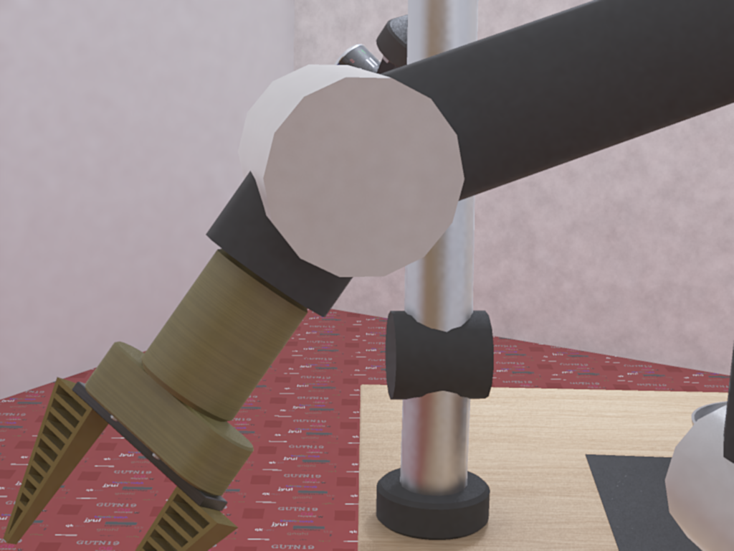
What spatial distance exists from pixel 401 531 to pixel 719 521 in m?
0.475

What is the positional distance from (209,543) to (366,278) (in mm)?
3824

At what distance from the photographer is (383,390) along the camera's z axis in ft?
5.181

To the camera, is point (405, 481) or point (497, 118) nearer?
point (497, 118)

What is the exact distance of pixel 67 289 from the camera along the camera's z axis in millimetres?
3630

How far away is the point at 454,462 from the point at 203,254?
306.7 cm

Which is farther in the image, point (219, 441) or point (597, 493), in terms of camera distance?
point (597, 493)

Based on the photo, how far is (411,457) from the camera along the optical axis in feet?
3.802

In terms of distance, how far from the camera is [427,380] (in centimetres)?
112.5

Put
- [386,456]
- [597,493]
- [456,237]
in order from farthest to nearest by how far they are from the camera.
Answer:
1. [386,456]
2. [597,493]
3. [456,237]

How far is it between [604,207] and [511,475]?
2.749 m

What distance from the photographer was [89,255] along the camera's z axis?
369.1 centimetres

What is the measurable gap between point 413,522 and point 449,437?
3.24 inches

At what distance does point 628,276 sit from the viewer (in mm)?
3960

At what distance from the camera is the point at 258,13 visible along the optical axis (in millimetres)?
4241

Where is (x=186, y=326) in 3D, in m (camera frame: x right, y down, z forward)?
(-0.089, 0.025, 0.635)

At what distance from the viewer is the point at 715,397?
1585 millimetres

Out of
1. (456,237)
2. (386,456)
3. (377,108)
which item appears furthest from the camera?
(386,456)

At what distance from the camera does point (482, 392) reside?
1.141 metres

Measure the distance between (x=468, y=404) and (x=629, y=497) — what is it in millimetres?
215

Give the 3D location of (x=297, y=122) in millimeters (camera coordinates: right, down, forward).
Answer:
(-32, -71, 595)

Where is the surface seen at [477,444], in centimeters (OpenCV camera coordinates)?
(12.1, 18.4, 139.6)

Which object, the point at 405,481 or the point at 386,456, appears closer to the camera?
the point at 405,481
